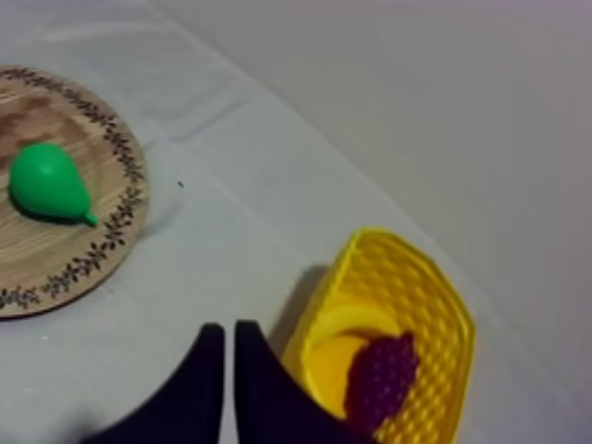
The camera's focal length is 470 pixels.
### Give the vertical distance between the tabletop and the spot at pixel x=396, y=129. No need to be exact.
79 mm.

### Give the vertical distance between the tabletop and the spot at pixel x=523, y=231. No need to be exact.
111 mm.

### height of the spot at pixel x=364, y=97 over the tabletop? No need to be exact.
82 mm.

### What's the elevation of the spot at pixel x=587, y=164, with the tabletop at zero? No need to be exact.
242 mm.

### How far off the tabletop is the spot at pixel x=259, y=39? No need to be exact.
47 mm.

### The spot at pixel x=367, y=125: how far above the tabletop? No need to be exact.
54 mm.

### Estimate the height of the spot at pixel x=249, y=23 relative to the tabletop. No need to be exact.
57 mm.

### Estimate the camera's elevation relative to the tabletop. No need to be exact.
377 mm.

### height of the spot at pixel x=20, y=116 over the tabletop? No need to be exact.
0 mm.

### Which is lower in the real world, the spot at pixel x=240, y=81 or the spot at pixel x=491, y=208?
The spot at pixel x=240, y=81.

